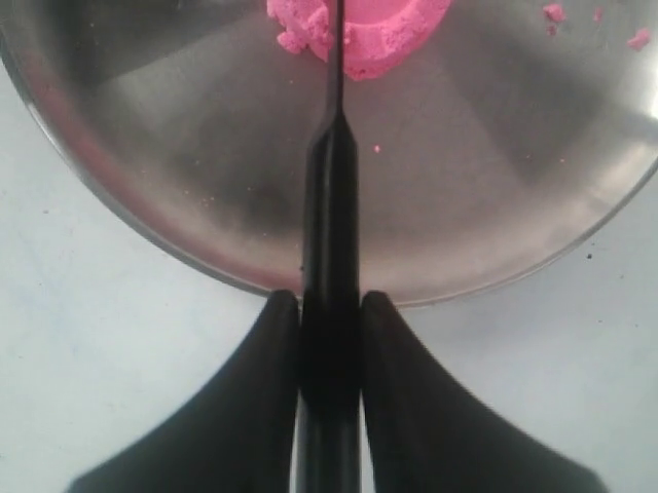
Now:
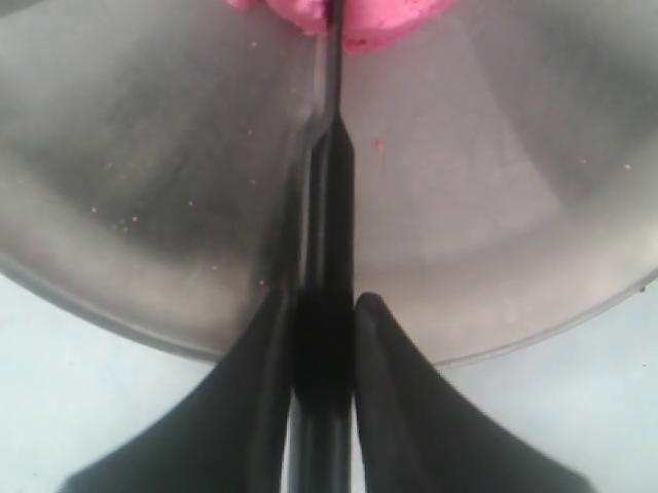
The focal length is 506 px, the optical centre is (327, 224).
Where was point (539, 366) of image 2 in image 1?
[501, 326]
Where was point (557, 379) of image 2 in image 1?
[517, 337]
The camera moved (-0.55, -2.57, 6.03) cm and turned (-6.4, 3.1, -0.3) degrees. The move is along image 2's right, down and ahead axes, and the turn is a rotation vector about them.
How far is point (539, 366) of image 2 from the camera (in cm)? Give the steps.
Same point in image 1: (501, 326)
Lens distortion: small
Corrected for the turn = (501, 326) rotated by (6.4, -3.1, 0.3) degrees = (468, 268)
Shift in y = 268 - 366 = -98 px
Pixels from centre = 268 - 224 = 44 px
Depth = (focal length × move down - pixels from centre × move ahead) / shift = (506 × (-2.57) - 44 × 6.03) / (-98) = (-1300.42 - 265.32) / (-98) = -1565.74 / (-98) = 16.0 cm
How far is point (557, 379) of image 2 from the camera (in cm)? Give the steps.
Same point in image 1: (517, 337)
Lens distortion: small
Corrected for the turn = (517, 337) rotated by (6.4, -3.1, 0.3) degrees = (483, 278)
Shift in y = 278 - 379 = -101 px
Pixels from centre = 278 - 224 = 54 px
Depth = (focal length × move down - pixels from centre × move ahead) / shift = (506 × (-2.57) - 54 × 6.03) / (-101) = (-1300.42 - 325.62) / (-101) = -1626.04 / (-101) = 16.1 cm
